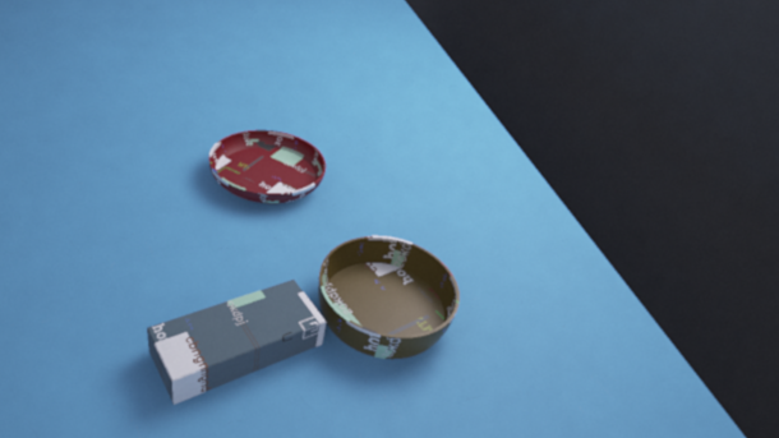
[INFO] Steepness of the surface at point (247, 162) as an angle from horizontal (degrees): 0
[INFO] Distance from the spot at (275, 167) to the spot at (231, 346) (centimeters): 27
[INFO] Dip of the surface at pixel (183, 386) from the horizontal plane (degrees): 90
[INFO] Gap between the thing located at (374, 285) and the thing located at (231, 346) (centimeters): 1
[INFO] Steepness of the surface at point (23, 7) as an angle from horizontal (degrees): 0
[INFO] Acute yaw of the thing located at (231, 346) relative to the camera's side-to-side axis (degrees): 36
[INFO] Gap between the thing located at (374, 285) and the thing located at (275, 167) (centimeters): 9
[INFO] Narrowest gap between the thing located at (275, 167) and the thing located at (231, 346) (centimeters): 12
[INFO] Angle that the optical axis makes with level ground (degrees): 37
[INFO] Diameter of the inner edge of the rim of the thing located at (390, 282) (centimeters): 11
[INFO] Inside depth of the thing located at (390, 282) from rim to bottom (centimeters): 3
